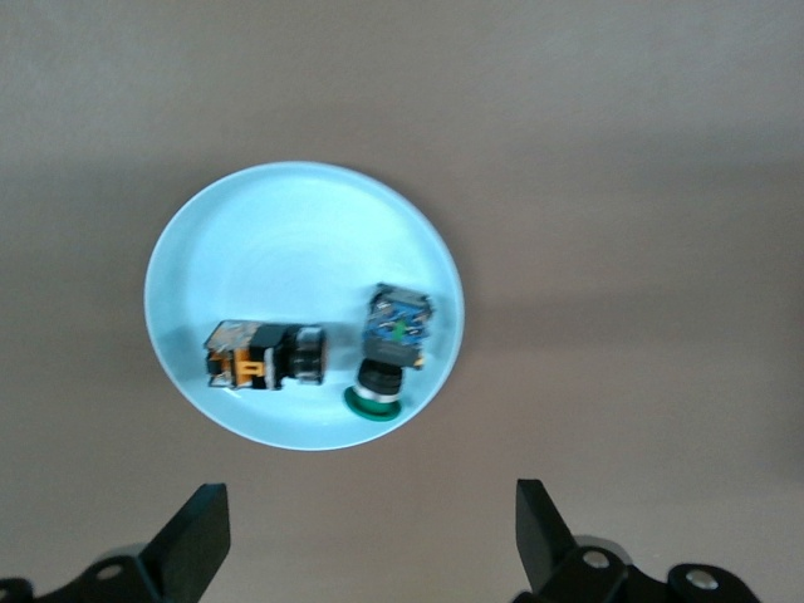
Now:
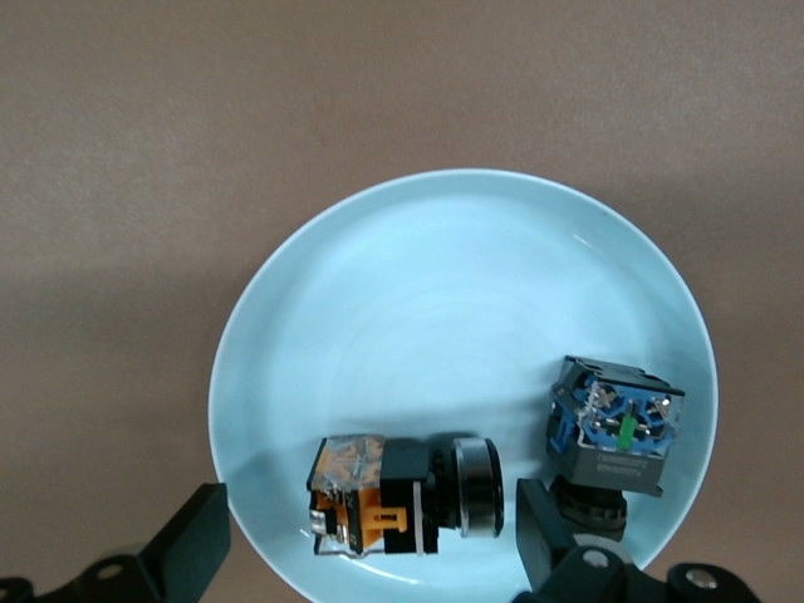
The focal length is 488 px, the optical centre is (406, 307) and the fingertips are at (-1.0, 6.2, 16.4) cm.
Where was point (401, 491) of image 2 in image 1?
[261, 353]
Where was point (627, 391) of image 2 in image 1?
[400, 307]
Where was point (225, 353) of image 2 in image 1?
[156, 261]
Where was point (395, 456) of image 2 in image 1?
[262, 333]
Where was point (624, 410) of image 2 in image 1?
[398, 318]
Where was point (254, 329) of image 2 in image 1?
[175, 248]
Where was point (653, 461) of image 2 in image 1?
[414, 349]
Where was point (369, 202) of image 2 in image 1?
[256, 174]
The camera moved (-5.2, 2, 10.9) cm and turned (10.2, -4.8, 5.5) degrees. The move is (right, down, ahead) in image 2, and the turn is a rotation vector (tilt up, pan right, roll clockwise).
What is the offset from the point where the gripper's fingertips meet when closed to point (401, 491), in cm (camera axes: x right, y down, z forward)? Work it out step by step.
Same point in image 1: (261, 353)
Lens distortion: small
With the camera's turn undone = (261, 353) rotated by (-10.2, 4.8, -5.5) degrees = (310, 453)
Shift in x = 310 - 401 = -91 px
Pixels from centre = 310 - 406 = -96 px
Depth = (focal length * move right - pixels from centre * move ahead) / shift = (488 * (-5.2) - (-96) * 10.9) / (-91) = (-2537.6 - (-1046.4)) / (-91) = -1491.2 / (-91) = 16.4 cm
Right of the camera = (x - centre x) * depth / focal length = (401 - 406) * 16.4 / 488 = -0.2 cm
Down from the camera = (y - centre y) * depth / focal length = (491 - 307) * 16.4 / 488 = 6.2 cm
Offset = (right, down, depth) - fingertips = (-0.2, 6.2, 16.4) - (-1.0, 6.2, 16.4) = (0.8, 0.0, 0.0) cm
Between the fingers? yes
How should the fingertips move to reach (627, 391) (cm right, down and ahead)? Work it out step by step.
Same point in image 1: (400, 307)
Lens distortion: small
With the camera's turn undone = (400, 307) rotated by (-10.2, 4.8, -5.5) degrees = (445, 393)
Shift in x = 445 - 627 = -182 px
Pixels from centre = 445 - 406 = 39 px
Depth = (focal length * move right - pixels from centre * move ahead) / shift = (488 * (-5.2) - 39 * 10.9) / (-182) = (-2537.6 - 425.1) / (-182) = -2962.7 / (-182) = 16.3 cm
Right of the camera = (x - centre x) * depth / focal length = (627 - 406) * 16.3 / 488 = 7.4 cm
Down from the camera = (y - centre y) * depth / focal length = (391 - 307) * 16.3 / 488 = 2.8 cm
Offset = (right, down, depth) - fingertips = (7.4, 2.8, 16.3) - (-1.0, 6.2, 16.4) = (8.4, -3.4, -0.1) cm
Between the fingers? no
